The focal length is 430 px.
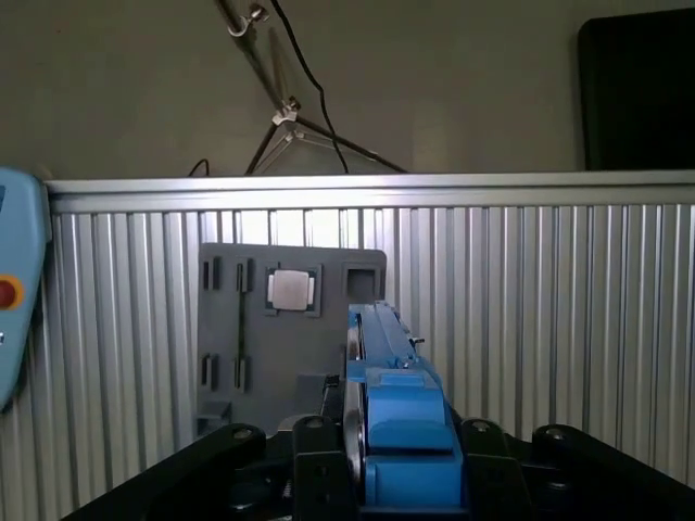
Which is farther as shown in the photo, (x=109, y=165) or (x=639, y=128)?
(x=109, y=165)

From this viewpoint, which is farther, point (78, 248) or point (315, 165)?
point (315, 165)

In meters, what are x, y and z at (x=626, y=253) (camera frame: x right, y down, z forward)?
(0.319, -0.015, 0.487)

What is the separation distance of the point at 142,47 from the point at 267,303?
3.927 feet

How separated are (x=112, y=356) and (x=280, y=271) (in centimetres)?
21.4

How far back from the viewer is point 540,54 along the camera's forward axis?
1.276 m

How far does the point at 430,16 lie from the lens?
1265 millimetres

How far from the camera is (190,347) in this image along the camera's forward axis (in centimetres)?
47.9

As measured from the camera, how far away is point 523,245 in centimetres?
48.3

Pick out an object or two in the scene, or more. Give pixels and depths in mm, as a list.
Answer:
- disk (375, 359): 149 mm

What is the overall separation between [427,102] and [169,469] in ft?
4.354

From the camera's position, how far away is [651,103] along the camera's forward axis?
1.165 m

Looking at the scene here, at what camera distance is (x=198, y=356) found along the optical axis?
0.474 m

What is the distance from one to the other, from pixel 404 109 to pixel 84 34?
988 millimetres

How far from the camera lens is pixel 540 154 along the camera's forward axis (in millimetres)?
1275

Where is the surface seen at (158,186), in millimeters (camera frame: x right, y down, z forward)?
(-207, -88, 469)

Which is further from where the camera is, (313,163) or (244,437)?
(313,163)

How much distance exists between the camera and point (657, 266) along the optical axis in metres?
0.486
